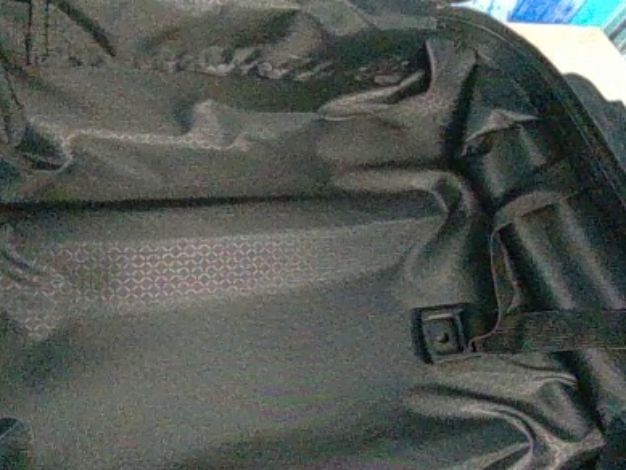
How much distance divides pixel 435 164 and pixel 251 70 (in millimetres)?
132

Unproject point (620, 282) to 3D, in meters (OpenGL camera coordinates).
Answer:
(0.163, -0.025, -0.331)

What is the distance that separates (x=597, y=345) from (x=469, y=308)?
68 millimetres

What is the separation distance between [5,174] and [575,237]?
29.9cm

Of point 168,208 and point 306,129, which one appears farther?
point 306,129

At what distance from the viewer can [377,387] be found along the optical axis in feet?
1.030

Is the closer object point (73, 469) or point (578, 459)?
point (73, 469)

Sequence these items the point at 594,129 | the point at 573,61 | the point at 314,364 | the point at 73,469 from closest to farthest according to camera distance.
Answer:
the point at 73,469 → the point at 314,364 → the point at 594,129 → the point at 573,61

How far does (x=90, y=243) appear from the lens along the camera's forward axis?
28.3 centimetres

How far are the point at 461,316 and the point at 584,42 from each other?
0.460m

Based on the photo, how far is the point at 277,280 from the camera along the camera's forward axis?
0.319 metres

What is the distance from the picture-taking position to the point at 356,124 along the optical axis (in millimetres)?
402

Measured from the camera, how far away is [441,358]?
0.330 meters

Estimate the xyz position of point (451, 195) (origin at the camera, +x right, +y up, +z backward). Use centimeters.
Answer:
(8.4, 2.4, -38.0)

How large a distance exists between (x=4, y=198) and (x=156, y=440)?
0.137 meters

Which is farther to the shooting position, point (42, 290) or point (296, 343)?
point (296, 343)

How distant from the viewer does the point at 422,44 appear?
0.379m

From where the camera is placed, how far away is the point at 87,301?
276mm

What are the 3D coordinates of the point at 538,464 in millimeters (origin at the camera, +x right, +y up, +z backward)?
(112, -113, -310)

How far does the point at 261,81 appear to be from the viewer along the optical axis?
0.360m

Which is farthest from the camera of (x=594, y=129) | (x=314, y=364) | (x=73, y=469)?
(x=594, y=129)

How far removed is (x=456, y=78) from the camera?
40.0 centimetres

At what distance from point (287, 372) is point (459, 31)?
23.0cm
